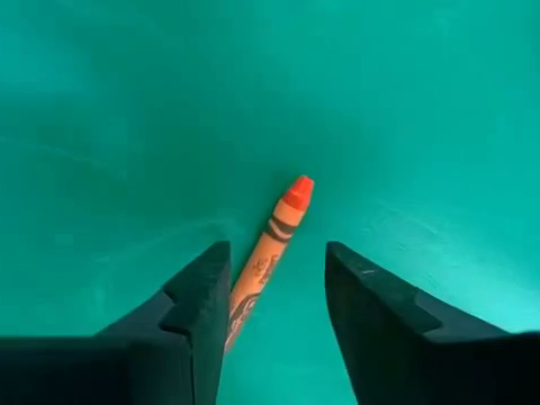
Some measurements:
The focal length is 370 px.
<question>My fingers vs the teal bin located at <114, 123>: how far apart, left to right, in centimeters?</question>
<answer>4.9 to the left</answer>
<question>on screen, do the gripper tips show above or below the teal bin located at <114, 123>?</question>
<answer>below</answer>
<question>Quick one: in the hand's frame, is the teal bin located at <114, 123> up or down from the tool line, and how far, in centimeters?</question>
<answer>4.0 up</answer>
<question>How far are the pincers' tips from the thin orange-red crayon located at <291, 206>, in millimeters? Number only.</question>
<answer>17</answer>
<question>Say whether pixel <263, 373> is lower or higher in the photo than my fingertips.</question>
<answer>lower</answer>
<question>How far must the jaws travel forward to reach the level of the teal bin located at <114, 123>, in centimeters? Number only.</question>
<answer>0.8</answer>
